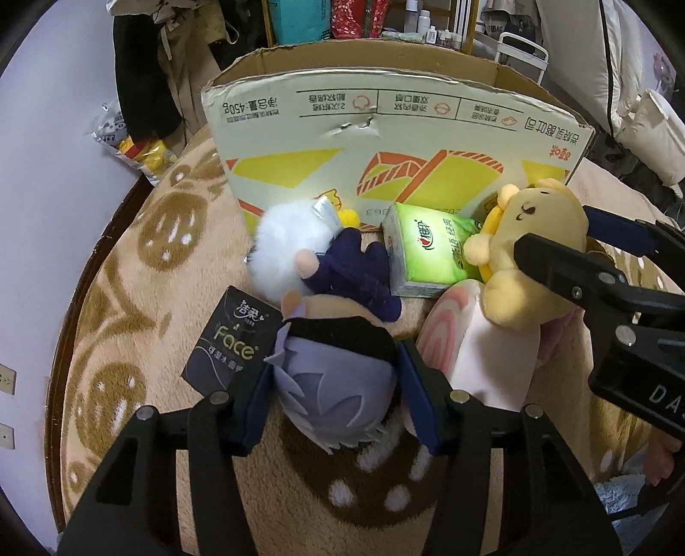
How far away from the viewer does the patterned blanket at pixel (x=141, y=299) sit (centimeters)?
18.1 centimeters
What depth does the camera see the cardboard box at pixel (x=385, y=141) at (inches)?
4.8 inches
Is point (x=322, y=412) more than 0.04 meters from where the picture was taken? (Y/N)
Y
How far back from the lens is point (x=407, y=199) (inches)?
6.2 inches
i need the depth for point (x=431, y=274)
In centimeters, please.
13.3 centimeters
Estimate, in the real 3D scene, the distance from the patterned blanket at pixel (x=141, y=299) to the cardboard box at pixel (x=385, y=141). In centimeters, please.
22.1 centimeters
